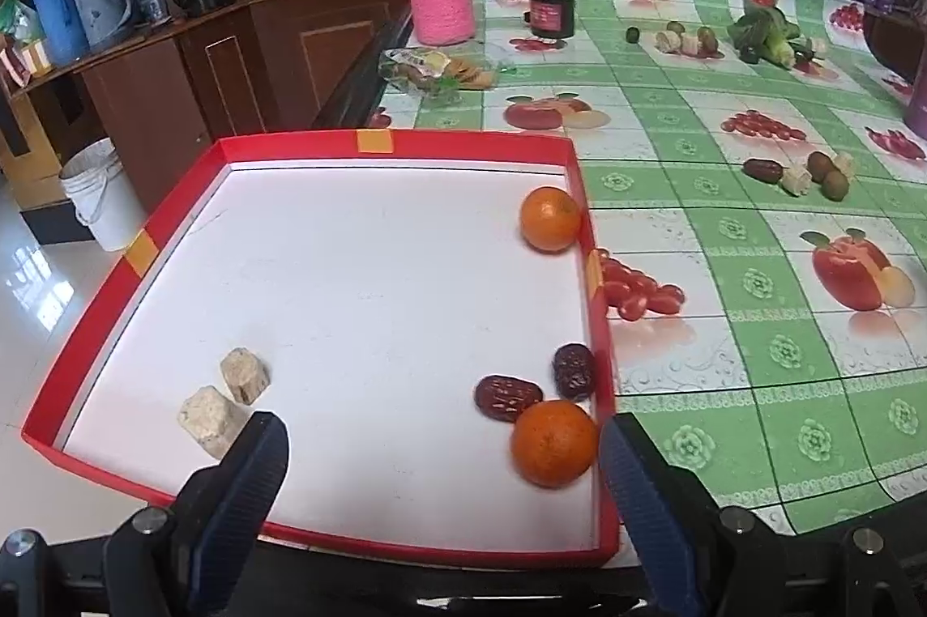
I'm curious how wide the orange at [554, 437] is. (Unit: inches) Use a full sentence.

To grasp the orange at [554, 437], the gripper must open about 1.3 in.

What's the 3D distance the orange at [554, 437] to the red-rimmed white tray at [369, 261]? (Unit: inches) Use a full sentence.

The orange at [554, 437] and the red-rimmed white tray at [369, 261] are 5.8 in apart.

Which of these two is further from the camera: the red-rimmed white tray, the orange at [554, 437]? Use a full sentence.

Out of the red-rimmed white tray and the orange at [554, 437], the one further from the camera is the red-rimmed white tray.

